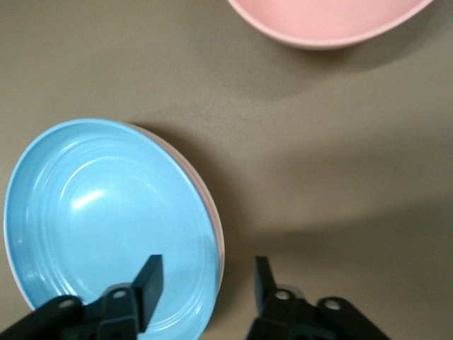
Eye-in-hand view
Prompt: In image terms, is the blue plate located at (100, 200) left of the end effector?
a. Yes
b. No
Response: a.

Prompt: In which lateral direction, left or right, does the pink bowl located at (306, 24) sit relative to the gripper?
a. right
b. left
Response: a.

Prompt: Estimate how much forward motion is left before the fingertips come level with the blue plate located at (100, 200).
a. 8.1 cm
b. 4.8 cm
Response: a.

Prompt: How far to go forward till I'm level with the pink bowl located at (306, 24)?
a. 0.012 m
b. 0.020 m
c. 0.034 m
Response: c.

